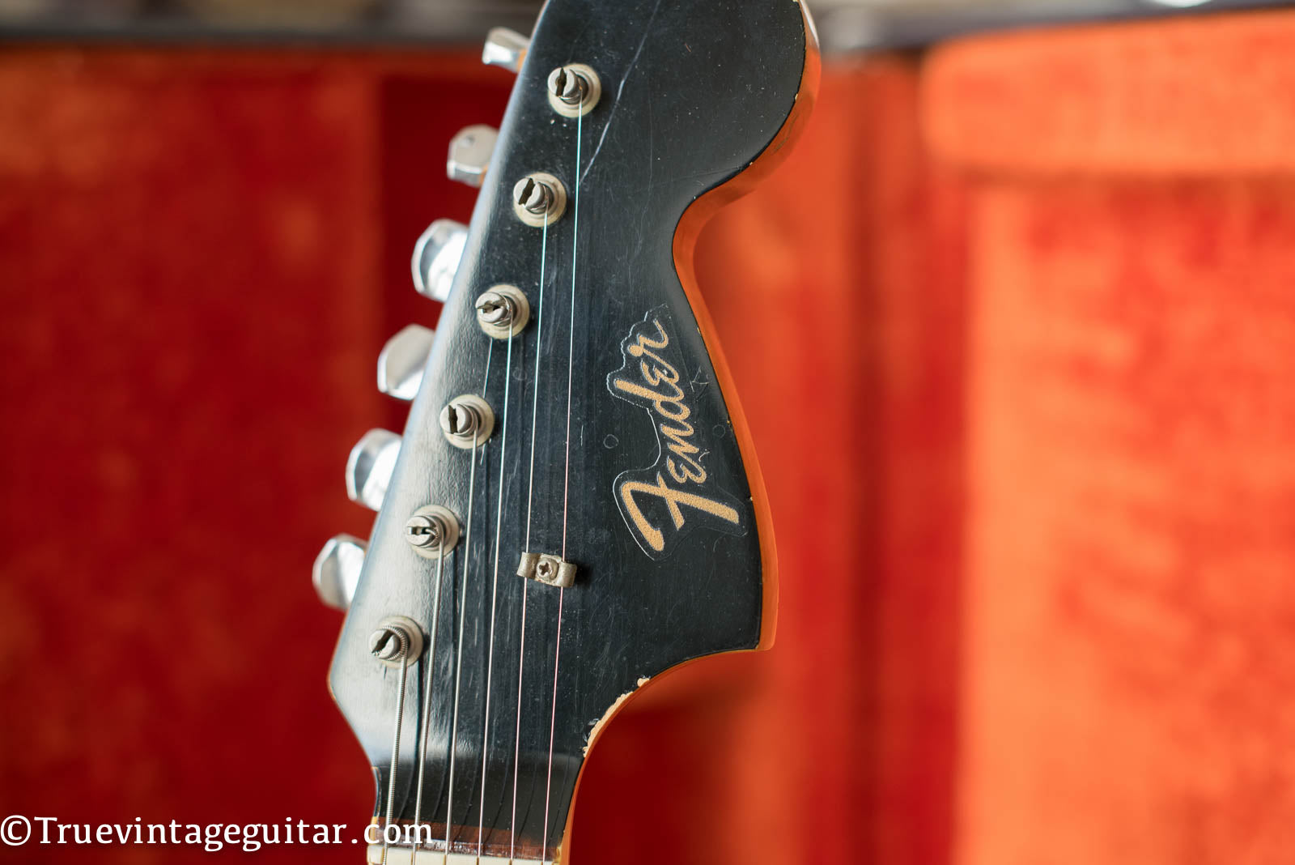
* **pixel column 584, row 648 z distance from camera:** 333 mm
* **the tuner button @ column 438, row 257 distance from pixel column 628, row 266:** 46 mm
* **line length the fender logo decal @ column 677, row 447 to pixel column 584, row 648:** 49 mm
